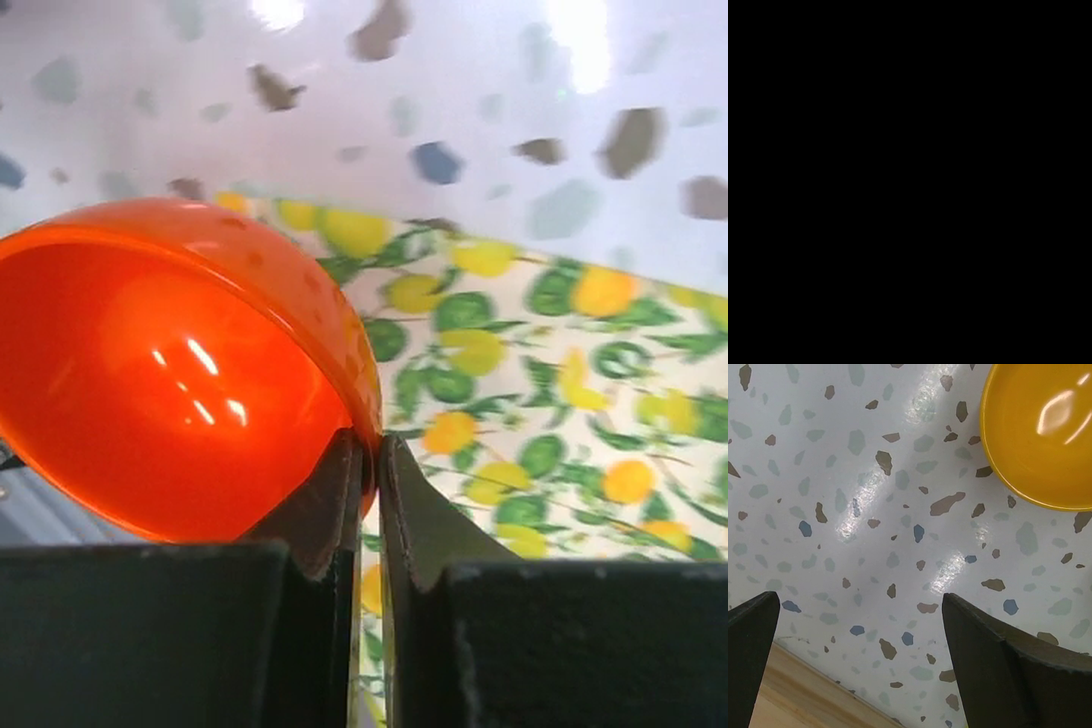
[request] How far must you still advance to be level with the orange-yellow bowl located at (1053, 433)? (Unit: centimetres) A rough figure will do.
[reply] 10
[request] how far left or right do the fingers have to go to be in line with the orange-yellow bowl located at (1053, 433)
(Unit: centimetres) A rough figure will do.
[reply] right by 13
